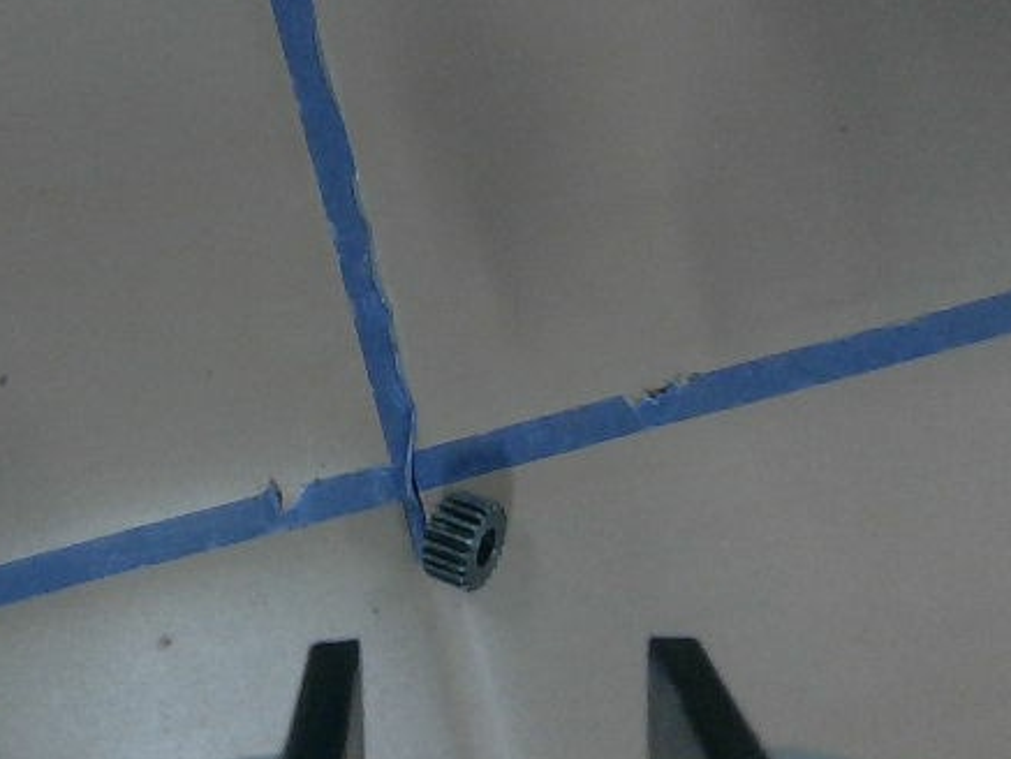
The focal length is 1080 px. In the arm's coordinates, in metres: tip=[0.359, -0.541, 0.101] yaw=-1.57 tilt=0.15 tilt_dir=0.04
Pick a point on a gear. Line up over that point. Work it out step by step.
Gear: at (468, 524)
Going straight down, the gripper lands at: (478, 572)
Gap right in the image ≈ -0.002 m
Gap up in the image ≈ 0.012 m
Image right, in the arm's axes = (cos(yaw), sin(yaw)) = (cos(-1.57), sin(-1.57)) = (0.001, -1.000)
Image up, in the arm's axes = (-sin(yaw), cos(yaw)) = (1.000, 0.001)
Move = gap right × image right + gap up × image up = -0.002 × (0.001, -1.000) + 0.012 × (1.000, 0.001) = (0.012, 0.002) m
New position = tip + move = (0.359, -0.541) + (0.012, 0.002) = (0.371, -0.539) m
Length of the move = √(0.012² + 0.002²) = 0.012 m
Lined up before moving (within 0.02 m)? 0.012 < 0.02, so yes
